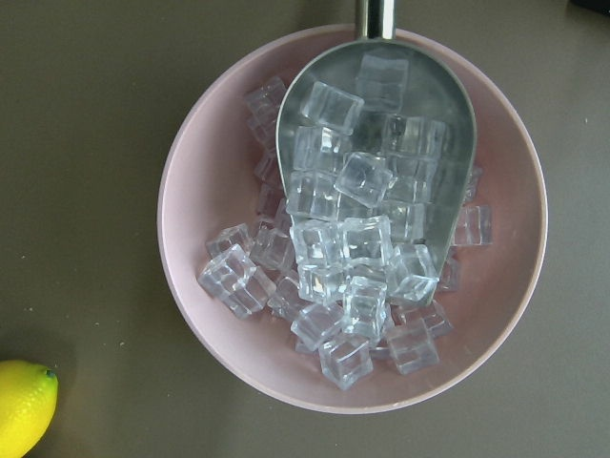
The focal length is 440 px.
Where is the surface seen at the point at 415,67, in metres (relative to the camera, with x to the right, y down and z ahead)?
(0.055, -0.080, 0.221)

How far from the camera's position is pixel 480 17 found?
1.030 feet

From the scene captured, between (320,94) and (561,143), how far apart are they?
19.7 cm

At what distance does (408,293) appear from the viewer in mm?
237

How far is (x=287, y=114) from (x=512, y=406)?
0.271 m

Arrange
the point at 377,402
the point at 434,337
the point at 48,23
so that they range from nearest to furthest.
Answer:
the point at 377,402, the point at 434,337, the point at 48,23

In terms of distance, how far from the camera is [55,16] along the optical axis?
1.052 feet

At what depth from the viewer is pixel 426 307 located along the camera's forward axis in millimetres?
260

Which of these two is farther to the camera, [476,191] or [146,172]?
[146,172]

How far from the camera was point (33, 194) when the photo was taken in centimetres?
32.8

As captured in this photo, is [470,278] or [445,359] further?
[470,278]

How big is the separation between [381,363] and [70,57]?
0.305m

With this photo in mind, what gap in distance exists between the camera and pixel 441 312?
26.7cm

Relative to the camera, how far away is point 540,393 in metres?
0.327

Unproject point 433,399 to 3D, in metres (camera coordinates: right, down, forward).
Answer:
(0.095, 0.129, 0.330)

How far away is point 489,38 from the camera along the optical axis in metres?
0.314

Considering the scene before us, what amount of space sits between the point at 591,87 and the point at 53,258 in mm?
413

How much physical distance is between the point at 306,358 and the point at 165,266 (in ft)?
0.341

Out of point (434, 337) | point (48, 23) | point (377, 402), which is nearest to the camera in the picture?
point (377, 402)

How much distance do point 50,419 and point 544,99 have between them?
42.3cm

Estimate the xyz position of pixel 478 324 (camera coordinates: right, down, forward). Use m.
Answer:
(0.097, 0.055, 0.247)

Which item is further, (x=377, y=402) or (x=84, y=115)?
(x=84, y=115)

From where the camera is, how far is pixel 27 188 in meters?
0.328
